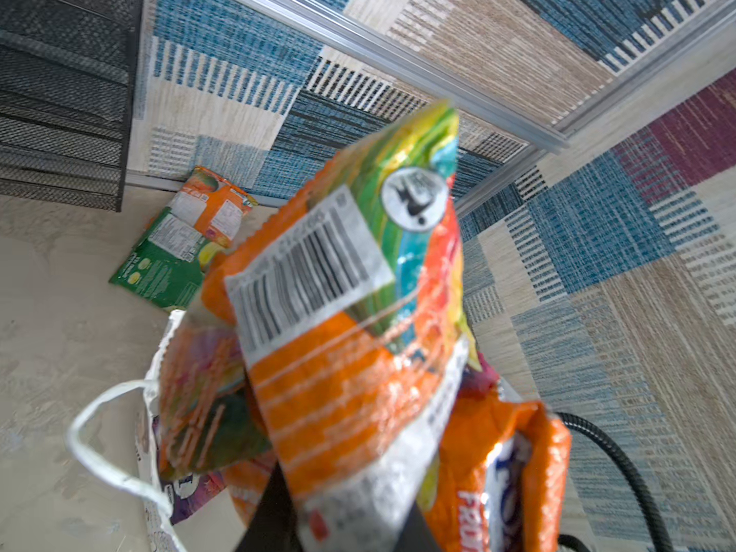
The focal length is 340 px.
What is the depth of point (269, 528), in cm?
5.6
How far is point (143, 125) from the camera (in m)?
0.562
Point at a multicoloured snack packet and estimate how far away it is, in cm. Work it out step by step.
Pixel: (194, 228)
Opposite edges: (145, 297), (228, 180)
Size in the image = √((228 - 145)² + (297 - 180)²) = 143 px
Physical size ≈ 24.4 cm
Distance from the camera = focal length × physical size / size in the image = 340 × 24.4 / 143 = 58.0 cm
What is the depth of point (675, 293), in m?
0.582
